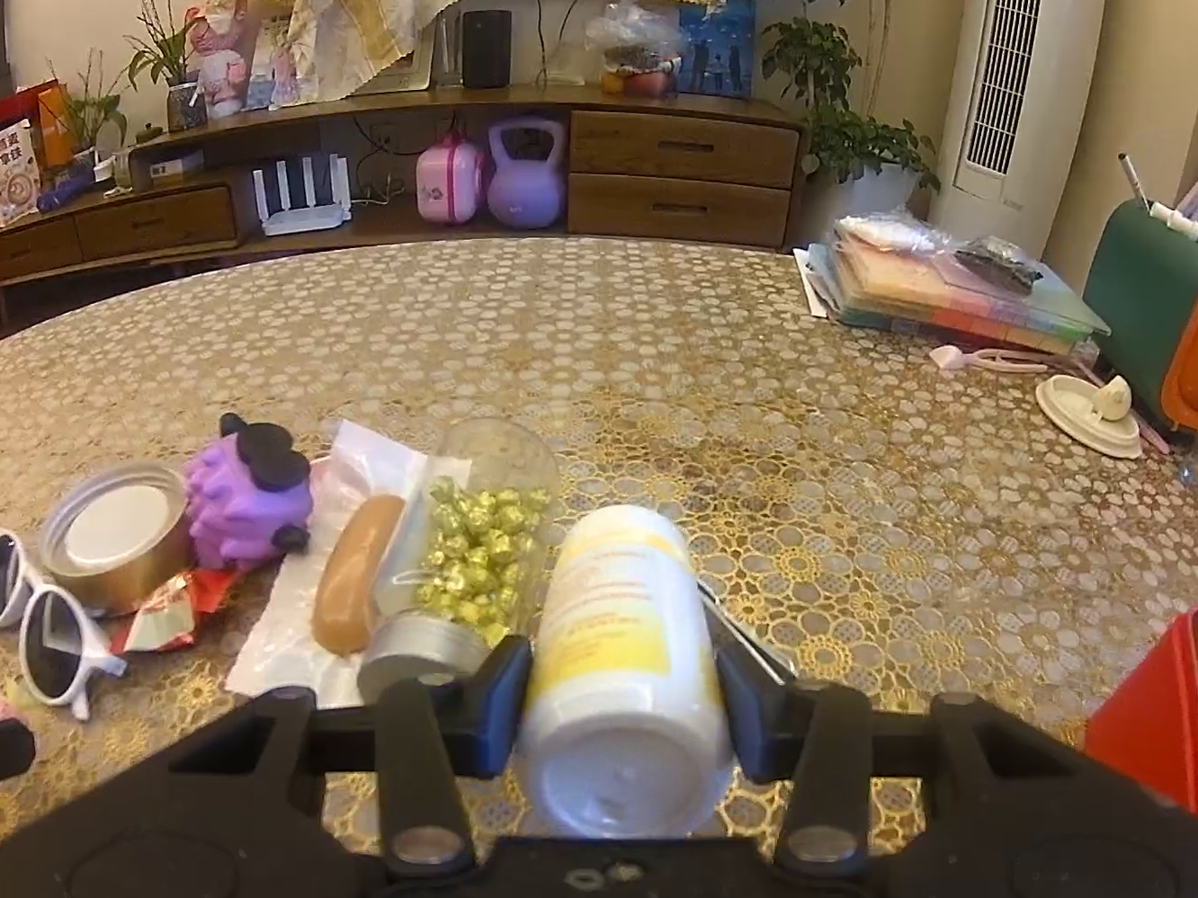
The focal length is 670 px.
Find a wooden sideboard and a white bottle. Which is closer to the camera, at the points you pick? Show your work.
Wooden sideboard: at (679, 168), depth ≈ 135.2 cm
White bottle: at (624, 752), depth ≈ 10.4 cm
Comparison: 10.4 < 135.2
Closer to the camera: white bottle
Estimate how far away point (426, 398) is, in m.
0.335
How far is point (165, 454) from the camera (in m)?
0.288
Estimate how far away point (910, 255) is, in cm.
42.9
